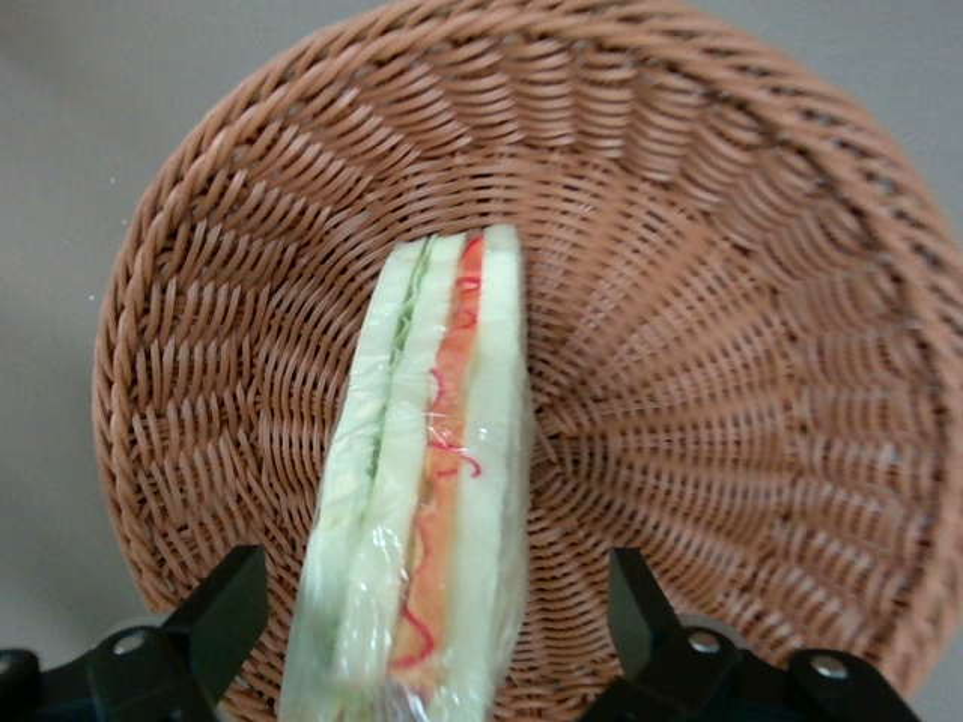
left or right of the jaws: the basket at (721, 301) right
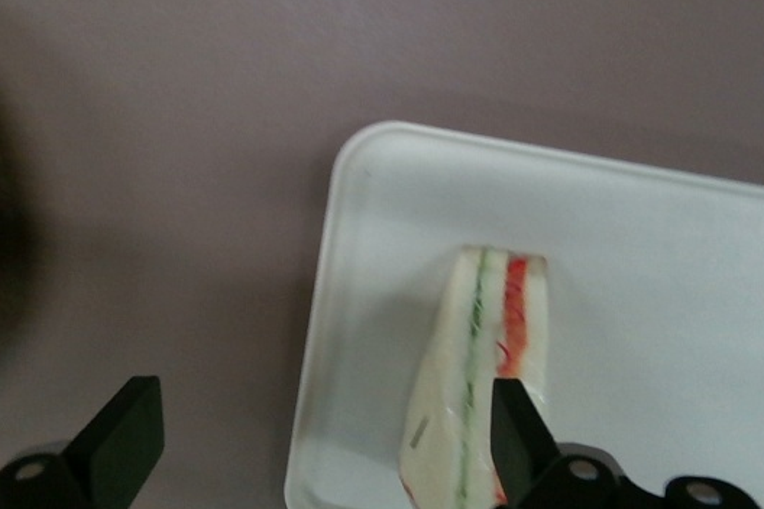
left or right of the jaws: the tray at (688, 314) right
